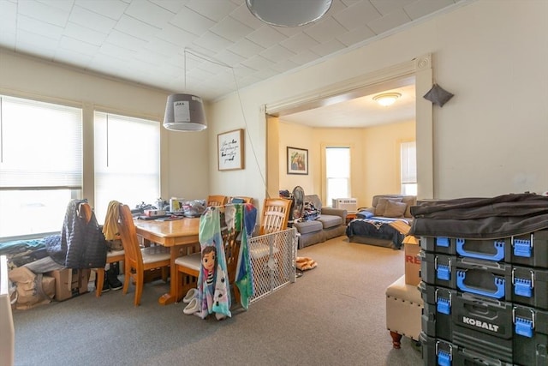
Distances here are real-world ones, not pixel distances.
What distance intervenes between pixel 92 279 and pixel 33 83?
2.35 metres

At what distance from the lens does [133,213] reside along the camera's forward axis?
11.4ft

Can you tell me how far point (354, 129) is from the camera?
6801mm

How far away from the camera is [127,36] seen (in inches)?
98.3

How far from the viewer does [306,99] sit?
3.17 metres

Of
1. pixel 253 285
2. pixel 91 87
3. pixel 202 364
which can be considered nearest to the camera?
pixel 202 364

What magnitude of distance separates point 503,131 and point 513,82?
0.35 meters

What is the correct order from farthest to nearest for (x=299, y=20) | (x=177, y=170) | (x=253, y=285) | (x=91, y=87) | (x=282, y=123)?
(x=282, y=123) > (x=177, y=170) > (x=91, y=87) > (x=253, y=285) > (x=299, y=20)

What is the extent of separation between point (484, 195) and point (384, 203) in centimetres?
384

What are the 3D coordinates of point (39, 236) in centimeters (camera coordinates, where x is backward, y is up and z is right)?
(-301, -62, -274)

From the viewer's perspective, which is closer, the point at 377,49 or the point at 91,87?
the point at 377,49

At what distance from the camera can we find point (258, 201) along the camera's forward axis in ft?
12.5

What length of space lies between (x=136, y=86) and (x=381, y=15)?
329 cm

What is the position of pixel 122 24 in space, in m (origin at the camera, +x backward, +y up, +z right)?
(-2.31, 1.43, -1.37)

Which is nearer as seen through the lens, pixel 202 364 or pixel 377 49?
pixel 202 364

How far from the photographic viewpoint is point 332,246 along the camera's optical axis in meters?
4.68

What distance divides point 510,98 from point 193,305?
119 inches

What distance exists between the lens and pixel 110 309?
2.38 meters

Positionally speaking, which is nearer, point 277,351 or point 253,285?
point 277,351

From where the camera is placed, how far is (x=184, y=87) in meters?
3.91

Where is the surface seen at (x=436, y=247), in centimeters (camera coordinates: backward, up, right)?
(-128, -32, 81)

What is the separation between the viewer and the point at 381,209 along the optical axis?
5.68 meters

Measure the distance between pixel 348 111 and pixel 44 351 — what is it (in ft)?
17.4
